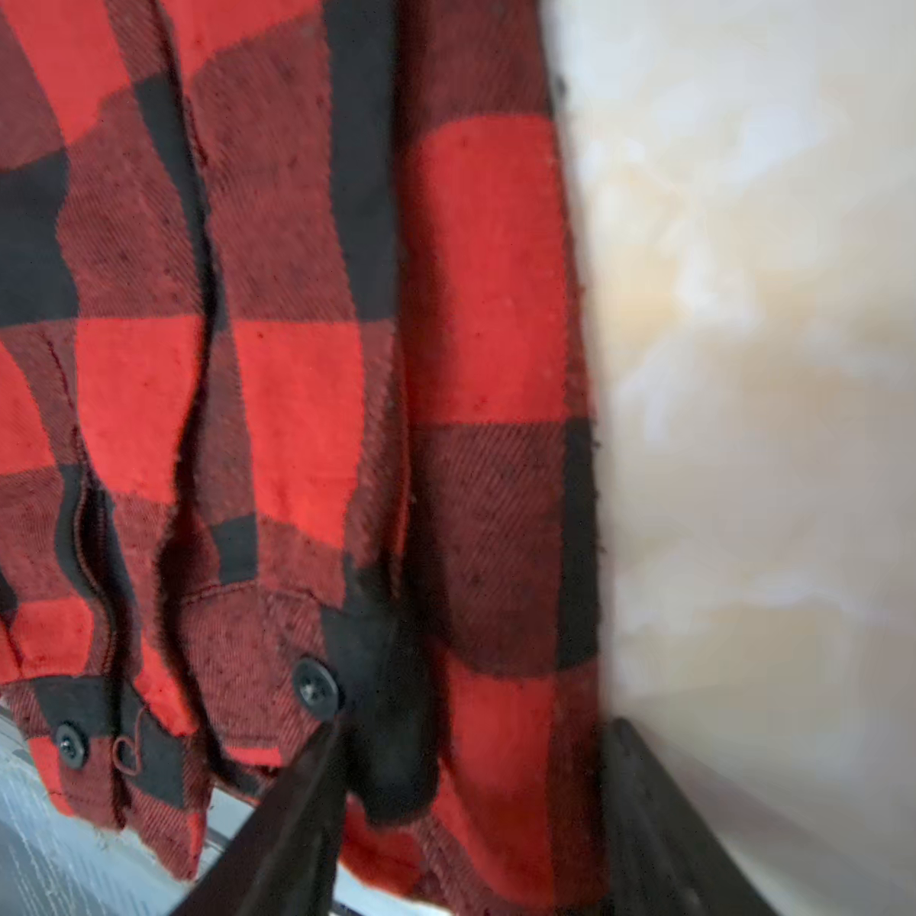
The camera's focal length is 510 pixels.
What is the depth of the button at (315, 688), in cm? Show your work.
Actual size ≈ 1.1 cm
Edges: (297, 662), (334, 715)
Size in the image = √((334 - 297)² + (715 - 662)²) = 65 px
Depth = focal length × actual size / size in the image = 510 × 1.1 / 65 = 8.6 cm
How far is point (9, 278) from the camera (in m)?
0.132
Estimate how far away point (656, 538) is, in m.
0.079
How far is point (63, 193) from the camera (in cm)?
11.6
